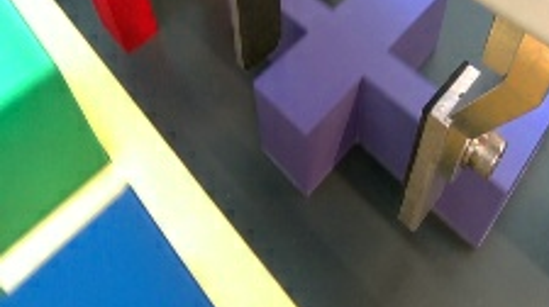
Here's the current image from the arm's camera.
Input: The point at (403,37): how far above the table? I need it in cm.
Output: 2.7
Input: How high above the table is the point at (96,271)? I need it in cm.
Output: 8.1
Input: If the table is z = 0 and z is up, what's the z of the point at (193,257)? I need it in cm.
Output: 5.4
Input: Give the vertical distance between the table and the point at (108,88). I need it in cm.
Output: 5.4
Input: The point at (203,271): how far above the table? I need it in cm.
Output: 5.4
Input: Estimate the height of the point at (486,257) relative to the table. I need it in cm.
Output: 0.0
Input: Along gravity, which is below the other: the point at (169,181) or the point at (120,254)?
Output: point at (169,181)
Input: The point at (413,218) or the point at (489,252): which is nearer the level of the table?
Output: point at (489,252)
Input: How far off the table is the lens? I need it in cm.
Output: 13.7
